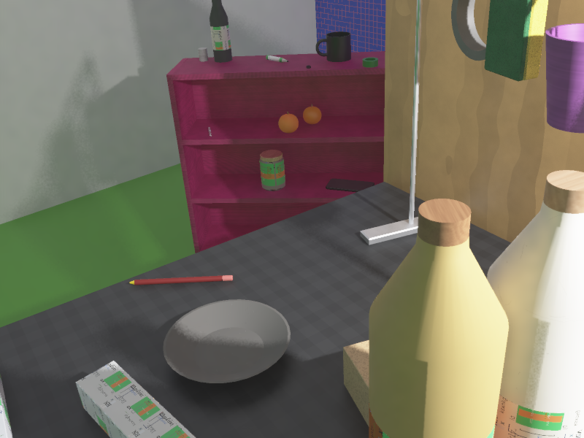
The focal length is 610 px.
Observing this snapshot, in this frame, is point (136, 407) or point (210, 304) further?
point (210, 304)

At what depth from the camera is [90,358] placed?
2.401ft

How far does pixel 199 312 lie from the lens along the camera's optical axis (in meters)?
0.76

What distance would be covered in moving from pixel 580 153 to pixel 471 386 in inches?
20.00

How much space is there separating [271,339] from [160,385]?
0.14 meters

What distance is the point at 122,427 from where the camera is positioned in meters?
0.58

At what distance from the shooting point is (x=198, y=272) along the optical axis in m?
0.88

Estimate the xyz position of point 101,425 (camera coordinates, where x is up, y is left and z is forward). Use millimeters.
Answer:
(-215, 198, 632)

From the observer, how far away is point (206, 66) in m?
1.98

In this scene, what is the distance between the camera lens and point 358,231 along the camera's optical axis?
956 millimetres

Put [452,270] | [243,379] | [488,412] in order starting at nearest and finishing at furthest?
[452,270] < [488,412] < [243,379]

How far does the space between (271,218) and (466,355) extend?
201.9cm

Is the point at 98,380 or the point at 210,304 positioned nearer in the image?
the point at 98,380

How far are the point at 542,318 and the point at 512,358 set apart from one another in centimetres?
4.2

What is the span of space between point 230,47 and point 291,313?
1419mm

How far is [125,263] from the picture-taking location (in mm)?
2638

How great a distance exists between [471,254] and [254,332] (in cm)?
42.9

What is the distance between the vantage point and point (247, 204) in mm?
2348

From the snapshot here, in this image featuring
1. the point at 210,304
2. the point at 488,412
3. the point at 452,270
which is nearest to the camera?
the point at 452,270

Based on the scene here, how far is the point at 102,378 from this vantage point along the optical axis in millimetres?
644

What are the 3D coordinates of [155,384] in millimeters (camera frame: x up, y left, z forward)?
(-186, 153, 686)

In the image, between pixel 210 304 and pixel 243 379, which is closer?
pixel 243 379

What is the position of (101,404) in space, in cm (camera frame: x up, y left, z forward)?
(-18.6, 19.1, 61.1)
